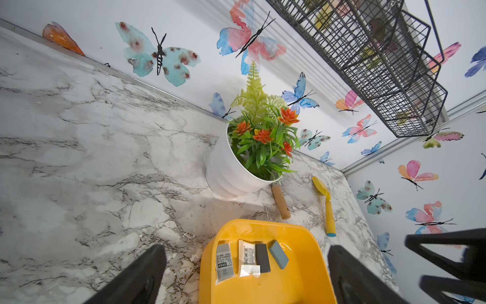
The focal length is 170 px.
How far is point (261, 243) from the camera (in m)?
0.335
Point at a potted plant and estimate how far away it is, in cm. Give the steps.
Pixel: (250, 157)
Opposite edges: (226, 125), (291, 152)
Size in the image = sqrt((291 - 226)^2 + (152 - 125)^2) = 70 px
True size: about 11.6 cm
Distance = focal length * true size / size in the image = 170 * 11.6 / 70 = 28.2 cm
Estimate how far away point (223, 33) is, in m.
0.352
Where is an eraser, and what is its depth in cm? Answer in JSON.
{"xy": [281, 258], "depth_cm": 33.9}
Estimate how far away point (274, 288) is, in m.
0.311
